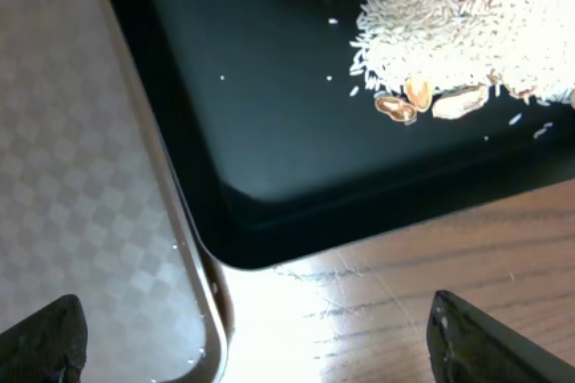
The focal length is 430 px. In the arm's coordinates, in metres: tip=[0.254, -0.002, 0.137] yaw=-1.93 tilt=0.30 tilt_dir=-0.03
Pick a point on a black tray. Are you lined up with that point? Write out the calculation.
Black tray: pixel (307, 176)
Going straight down, the gripper lands at: (275, 198)
Offset right in the image ≈ 0.018 m
Offset up in the image ≈ 0.013 m
Image right, in the arm's axes = (cos(yaw), sin(yaw)) = (cos(-1.93), sin(-1.93)) = (-0.352, -0.936)
Image up, in the arm's axes = (-sin(yaw), cos(yaw)) = (0.936, -0.352)
Move = offset right * image right + offset up * image up = 0.018 * (-0.352, -0.936) + 0.013 * (0.936, -0.352) = (0.006, -0.021) m
Goal = tip + move = (0.254, -0.002) + (0.006, -0.021) = (0.260, -0.023) m
Length of the move = sqrt(0.006^2 + (-0.021)^2) = 0.022 m
Lined up (within 0.02 m)? 0.022 >= 0.02, so no
